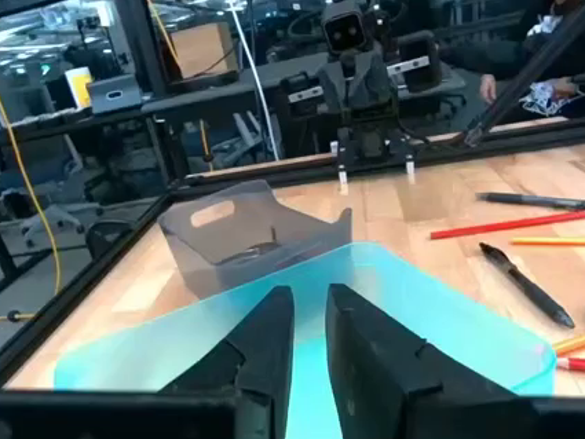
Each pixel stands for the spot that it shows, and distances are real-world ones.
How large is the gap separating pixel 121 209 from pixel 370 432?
3.27m

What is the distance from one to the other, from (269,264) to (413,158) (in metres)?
0.43

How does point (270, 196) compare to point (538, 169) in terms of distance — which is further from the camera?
point (538, 169)

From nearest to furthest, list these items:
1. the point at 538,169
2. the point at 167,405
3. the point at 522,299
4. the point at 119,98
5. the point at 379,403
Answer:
1. the point at 167,405
2. the point at 379,403
3. the point at 522,299
4. the point at 538,169
5. the point at 119,98

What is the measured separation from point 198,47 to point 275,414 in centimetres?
123.8

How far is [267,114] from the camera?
105.7 centimetres

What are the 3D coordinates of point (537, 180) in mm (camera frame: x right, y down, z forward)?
(320, -50, 598)

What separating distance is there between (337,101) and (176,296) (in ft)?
0.98

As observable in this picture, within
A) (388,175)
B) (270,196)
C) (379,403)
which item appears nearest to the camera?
(379,403)

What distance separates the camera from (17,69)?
3.25 meters

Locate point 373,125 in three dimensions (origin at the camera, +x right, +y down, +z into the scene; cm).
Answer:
(12.9, -15.0, 72.6)

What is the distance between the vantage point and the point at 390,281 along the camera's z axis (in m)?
0.35

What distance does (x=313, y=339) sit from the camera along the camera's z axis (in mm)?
380

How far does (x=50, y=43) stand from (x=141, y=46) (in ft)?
8.81

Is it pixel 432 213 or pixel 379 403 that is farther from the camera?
pixel 432 213

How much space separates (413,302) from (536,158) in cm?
46.2

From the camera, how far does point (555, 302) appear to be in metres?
0.35

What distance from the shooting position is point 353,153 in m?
0.74

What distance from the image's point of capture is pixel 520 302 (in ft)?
1.24

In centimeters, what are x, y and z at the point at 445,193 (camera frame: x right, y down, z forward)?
(20.6, -3.5, 61.5)

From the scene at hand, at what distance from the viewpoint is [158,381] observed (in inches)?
13.16

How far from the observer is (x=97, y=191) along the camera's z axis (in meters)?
3.19

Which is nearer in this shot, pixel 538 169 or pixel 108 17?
pixel 538 169
